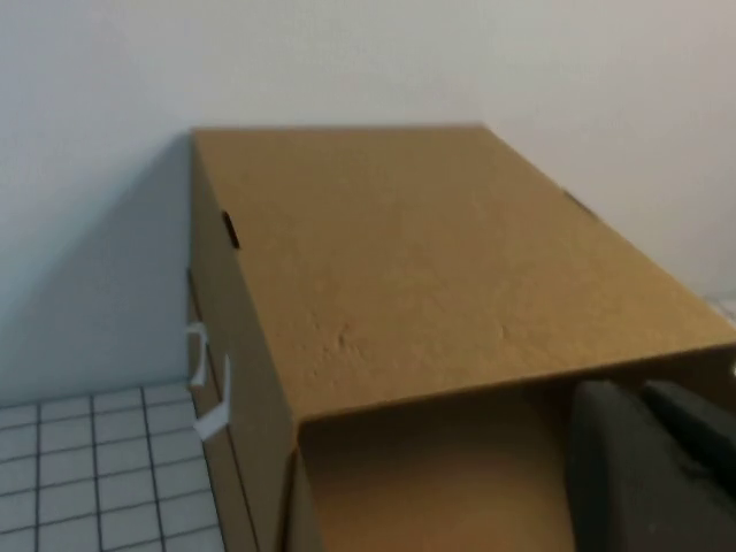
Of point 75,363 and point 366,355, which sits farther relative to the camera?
point 75,363

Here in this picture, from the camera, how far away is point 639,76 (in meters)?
0.58

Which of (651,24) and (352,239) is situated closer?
(352,239)

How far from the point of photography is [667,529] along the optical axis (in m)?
0.08

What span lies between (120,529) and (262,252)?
0.849ft

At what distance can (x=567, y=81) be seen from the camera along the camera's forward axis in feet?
1.85

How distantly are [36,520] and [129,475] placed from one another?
70mm

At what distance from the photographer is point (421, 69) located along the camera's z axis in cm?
51.4

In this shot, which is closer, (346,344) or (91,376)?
(346,344)

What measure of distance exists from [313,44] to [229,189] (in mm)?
122

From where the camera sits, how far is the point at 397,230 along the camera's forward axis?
1.325 ft

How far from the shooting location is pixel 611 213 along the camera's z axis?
677mm

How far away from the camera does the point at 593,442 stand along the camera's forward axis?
0.10m

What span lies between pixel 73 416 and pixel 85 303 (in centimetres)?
10.9

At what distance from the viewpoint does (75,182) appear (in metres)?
0.48

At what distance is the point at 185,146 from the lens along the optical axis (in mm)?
492

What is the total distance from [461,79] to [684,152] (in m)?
0.26

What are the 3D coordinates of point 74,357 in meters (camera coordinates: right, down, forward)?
(-0.243, 0.061, 0.577)

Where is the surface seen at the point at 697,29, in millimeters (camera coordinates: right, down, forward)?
(265, -206, 573)

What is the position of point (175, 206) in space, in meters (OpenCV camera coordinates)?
(-0.145, -0.057, 0.520)

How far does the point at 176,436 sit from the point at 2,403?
0.14 m
